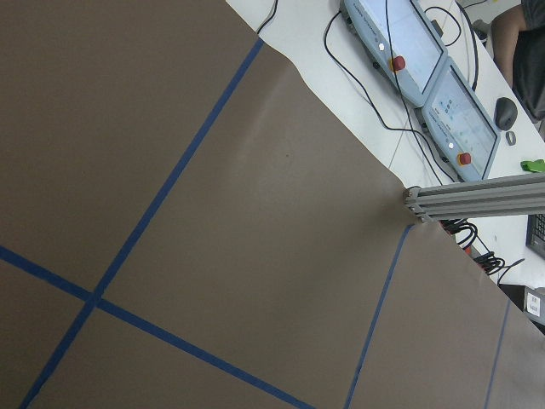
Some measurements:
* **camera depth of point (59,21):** 40.2 cm
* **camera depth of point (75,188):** 39.8 cm
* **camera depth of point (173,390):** 43.8 cm
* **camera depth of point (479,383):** 80.0 cm
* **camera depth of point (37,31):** 38.9 cm
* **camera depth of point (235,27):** 52.6 cm
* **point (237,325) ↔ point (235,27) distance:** 38.7 cm
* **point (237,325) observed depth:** 49.1 cm
